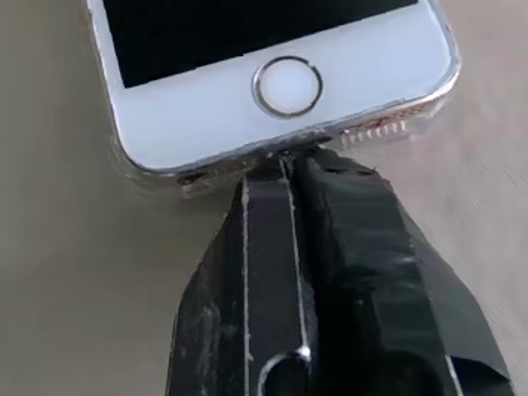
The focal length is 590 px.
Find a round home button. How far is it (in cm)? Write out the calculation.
Location: (289, 88)
Edges: (252, 87), (322, 87)
Apparent size = 322 - 252 = 70 px
Physical size ≈ 1.1 cm
Depth = focal length * physical size / apparent size = 590 * 1.1 / 70 = 9.3 cm
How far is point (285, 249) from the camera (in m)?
0.067
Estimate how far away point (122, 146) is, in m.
0.094
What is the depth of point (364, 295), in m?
0.060
